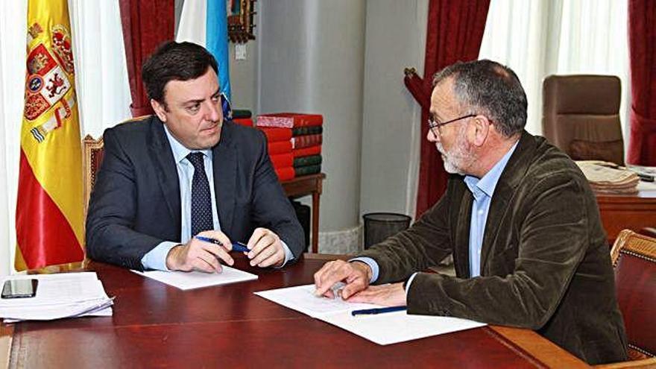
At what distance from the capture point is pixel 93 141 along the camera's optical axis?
115 inches

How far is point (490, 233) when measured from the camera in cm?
221

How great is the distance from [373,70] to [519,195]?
4.19 metres

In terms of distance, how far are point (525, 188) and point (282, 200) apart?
98 centimetres

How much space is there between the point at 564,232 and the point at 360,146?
13.5 ft

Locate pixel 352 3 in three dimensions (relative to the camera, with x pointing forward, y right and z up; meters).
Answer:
(5.74, 0.16, 1.15)

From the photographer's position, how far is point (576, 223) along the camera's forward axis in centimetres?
204

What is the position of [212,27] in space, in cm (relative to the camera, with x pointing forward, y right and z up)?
(419, -54, 73)

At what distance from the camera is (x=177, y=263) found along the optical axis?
234 centimetres

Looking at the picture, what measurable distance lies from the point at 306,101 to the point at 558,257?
3812 millimetres

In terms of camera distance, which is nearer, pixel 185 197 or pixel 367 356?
pixel 367 356

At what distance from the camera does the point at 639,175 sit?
4.78 m

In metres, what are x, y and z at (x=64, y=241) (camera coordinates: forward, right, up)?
(3.54, -1.03, -0.22)

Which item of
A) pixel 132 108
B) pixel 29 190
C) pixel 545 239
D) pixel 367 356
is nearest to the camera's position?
pixel 367 356

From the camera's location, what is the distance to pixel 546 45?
6473 mm

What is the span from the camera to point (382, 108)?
20.6ft

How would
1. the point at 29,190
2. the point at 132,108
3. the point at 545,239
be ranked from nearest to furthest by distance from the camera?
the point at 545,239 → the point at 29,190 → the point at 132,108

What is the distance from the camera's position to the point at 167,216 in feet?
9.07

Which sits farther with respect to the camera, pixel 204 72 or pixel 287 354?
pixel 204 72

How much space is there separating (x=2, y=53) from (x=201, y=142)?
55.6 inches

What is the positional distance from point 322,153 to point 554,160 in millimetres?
3724

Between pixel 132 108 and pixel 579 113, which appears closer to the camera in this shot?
pixel 132 108

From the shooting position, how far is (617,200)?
13.8ft
